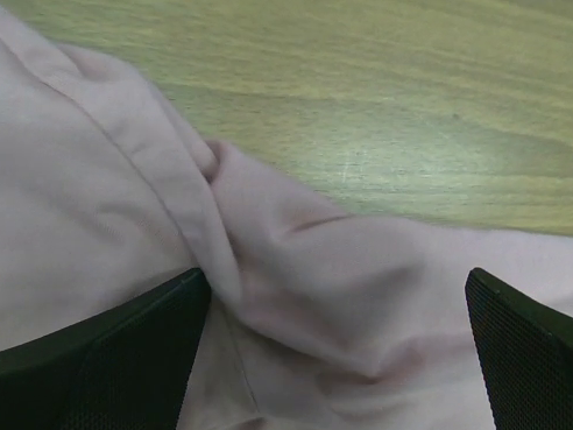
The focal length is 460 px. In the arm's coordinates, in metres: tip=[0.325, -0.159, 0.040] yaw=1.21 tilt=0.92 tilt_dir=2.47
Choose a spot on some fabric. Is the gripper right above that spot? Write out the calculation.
Fabric: at (339, 336)
Where the gripper would land: (322, 274)
Gap right in the picture: about 0.007 m
Gap up in the picture: about -0.024 m
Picture right, in the arm's axes = (cos(yaw), sin(yaw)) = (cos(1.21), sin(1.21)) = (0.353, 0.936)
Picture up, in the arm's axes = (-sin(yaw), cos(yaw)) = (-0.936, 0.353)
Move = gap right * picture right + gap up * picture up = 0.007 * (0.353, 0.936) + (-0.024) * (-0.936, 0.353) = (0.025, -0.002) m
Target = tip + move = (0.325, -0.159) + (0.025, -0.002) = (0.350, -0.161) m
Length of the move = sqrt(0.025^2 + (-0.002)^2) = 0.025 m
Lined up (within 0.02 m)? 0.025 >= 0.02, so no
